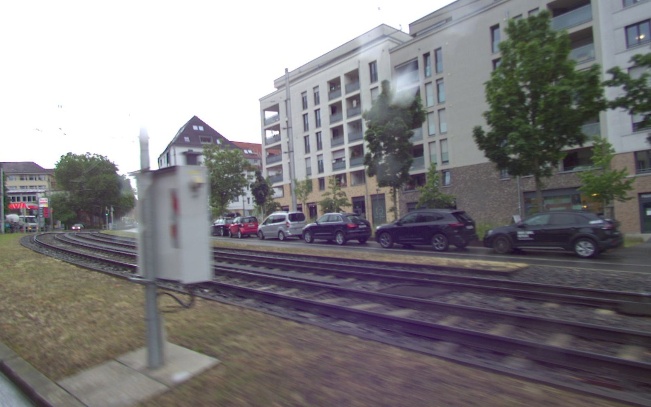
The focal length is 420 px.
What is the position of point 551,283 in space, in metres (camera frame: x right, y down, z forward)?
(4.69, 1.61, 8.95)

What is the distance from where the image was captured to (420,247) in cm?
1756

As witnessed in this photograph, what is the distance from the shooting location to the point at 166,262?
13.8m

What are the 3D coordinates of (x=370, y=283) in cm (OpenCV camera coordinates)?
(95, 167, 900)

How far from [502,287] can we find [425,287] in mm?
1726

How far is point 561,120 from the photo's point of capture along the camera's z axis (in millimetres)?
16393

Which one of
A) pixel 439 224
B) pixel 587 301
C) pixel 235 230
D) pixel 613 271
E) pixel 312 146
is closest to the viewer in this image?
pixel 587 301

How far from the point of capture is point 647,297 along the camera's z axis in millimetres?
7073

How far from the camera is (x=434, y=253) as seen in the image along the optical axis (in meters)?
17.2

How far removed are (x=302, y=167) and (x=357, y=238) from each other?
35998 mm

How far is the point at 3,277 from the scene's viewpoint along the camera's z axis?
9.18 metres

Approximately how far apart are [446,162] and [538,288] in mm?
34221

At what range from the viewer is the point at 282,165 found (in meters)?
59.2

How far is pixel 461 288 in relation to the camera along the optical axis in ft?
25.0

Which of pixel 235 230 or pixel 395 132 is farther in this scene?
pixel 235 230

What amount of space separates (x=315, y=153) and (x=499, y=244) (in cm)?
4030

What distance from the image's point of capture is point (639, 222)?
99.1ft

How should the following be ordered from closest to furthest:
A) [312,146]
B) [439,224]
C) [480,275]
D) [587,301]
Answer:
1. [587,301]
2. [480,275]
3. [439,224]
4. [312,146]

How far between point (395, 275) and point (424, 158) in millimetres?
33714

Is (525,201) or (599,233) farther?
(525,201)

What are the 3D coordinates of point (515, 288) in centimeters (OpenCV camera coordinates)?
(375, 165, 845)

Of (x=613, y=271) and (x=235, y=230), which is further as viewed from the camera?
(x=235, y=230)

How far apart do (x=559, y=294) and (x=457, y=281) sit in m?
1.96
